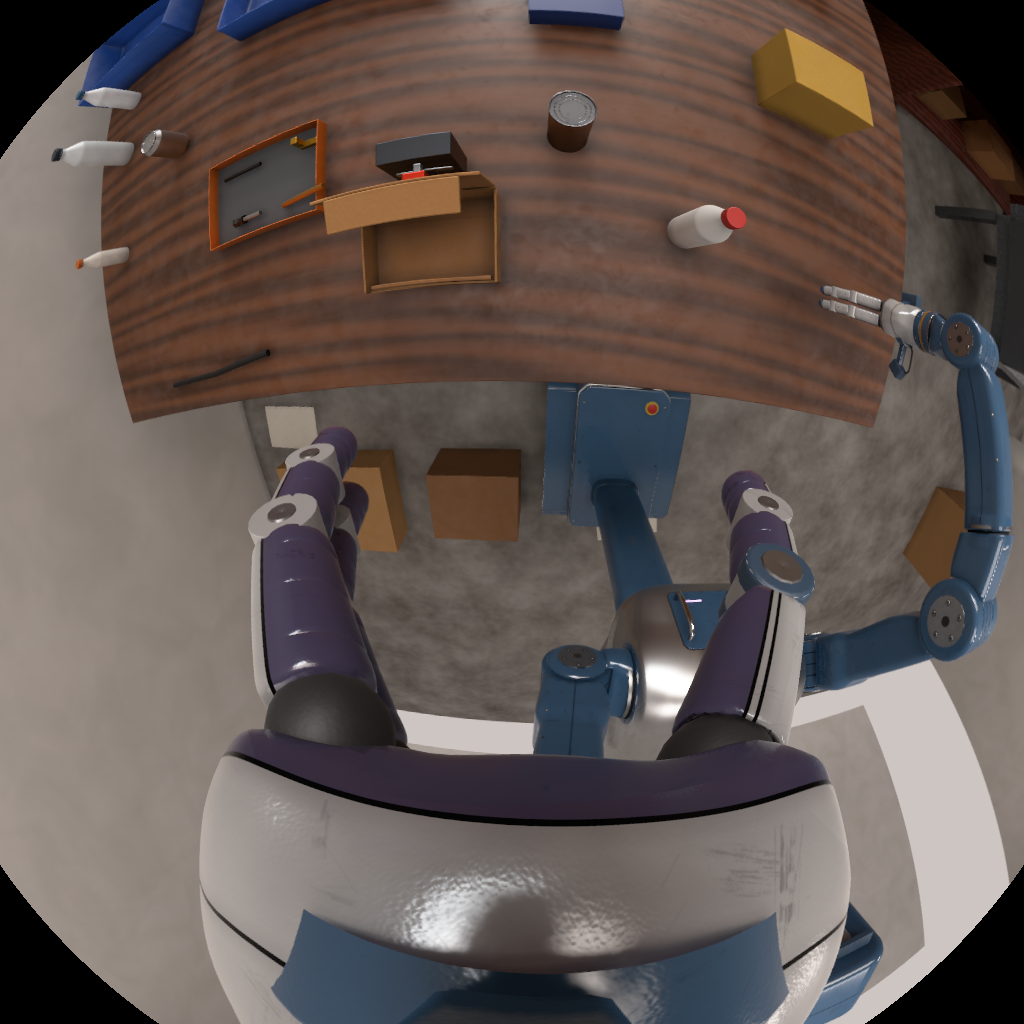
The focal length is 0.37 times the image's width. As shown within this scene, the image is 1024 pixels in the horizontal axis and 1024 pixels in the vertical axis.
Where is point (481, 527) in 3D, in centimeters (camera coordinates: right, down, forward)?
(-12.3, 6.2, 150.3)

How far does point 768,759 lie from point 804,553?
2484 mm

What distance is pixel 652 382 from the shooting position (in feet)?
2.065

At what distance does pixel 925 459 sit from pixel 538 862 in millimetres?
2967

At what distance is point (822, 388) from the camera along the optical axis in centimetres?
57.9

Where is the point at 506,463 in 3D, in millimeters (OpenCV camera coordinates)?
(-22, -190, 1458)

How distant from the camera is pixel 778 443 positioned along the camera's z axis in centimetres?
143.7

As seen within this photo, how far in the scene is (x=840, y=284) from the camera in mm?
447

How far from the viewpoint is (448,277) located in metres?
0.502

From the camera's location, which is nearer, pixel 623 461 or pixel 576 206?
pixel 576 206

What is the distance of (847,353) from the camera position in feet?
1.719

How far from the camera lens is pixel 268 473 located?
1717 mm

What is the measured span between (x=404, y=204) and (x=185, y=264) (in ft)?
2.246

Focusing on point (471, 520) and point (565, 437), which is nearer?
point (565, 437)

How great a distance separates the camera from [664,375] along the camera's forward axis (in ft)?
2.031

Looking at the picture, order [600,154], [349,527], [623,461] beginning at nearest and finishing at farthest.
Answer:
1. [349,527]
2. [600,154]
3. [623,461]

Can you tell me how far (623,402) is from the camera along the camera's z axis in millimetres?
1161

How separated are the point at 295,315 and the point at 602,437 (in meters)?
0.991

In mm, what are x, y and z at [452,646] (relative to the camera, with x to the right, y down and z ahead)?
(-401, 907, 2398)

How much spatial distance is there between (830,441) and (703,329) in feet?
4.944

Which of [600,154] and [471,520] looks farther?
[471,520]

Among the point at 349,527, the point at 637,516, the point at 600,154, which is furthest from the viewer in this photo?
the point at 637,516

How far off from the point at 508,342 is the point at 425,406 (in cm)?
95.5
